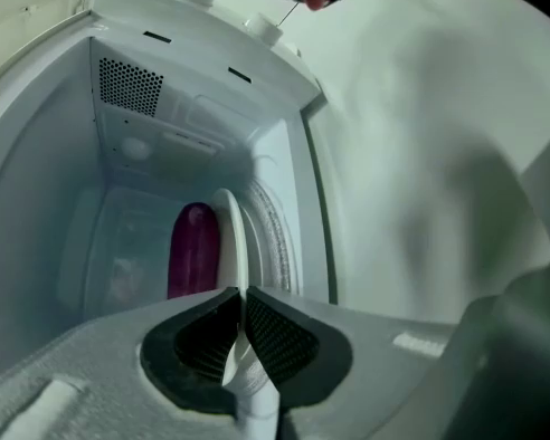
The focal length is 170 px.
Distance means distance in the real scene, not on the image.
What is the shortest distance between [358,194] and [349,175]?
0.067 ft

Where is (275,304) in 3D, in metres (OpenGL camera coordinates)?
(0.001, -0.046, -0.089)

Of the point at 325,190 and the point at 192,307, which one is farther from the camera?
the point at 325,190

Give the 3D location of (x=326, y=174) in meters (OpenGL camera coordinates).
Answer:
(0.051, 0.043, -0.160)

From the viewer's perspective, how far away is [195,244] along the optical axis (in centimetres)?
13.8

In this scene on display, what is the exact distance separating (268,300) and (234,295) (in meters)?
0.025

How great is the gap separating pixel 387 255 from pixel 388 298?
2.9 centimetres

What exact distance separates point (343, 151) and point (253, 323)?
16.4 cm

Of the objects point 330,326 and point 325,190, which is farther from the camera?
point 325,190

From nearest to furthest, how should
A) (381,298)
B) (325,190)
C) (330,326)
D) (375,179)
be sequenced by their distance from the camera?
1. (330,326)
2. (381,298)
3. (375,179)
4. (325,190)

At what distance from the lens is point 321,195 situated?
0.523 ft

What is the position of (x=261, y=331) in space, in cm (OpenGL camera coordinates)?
(-0.7, -7.0, -9.7)

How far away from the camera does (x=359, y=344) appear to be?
51mm

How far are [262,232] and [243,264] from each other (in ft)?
0.101

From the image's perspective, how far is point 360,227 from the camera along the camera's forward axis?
12.9 cm

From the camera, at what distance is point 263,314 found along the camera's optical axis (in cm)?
9.4

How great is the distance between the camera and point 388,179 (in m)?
0.122

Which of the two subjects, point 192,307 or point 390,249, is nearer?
point 192,307

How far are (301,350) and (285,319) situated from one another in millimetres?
16

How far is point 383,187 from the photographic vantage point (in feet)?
0.405

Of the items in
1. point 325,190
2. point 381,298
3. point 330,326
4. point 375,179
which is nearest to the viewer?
point 330,326

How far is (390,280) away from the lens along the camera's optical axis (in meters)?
0.104

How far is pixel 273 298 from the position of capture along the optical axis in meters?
0.096
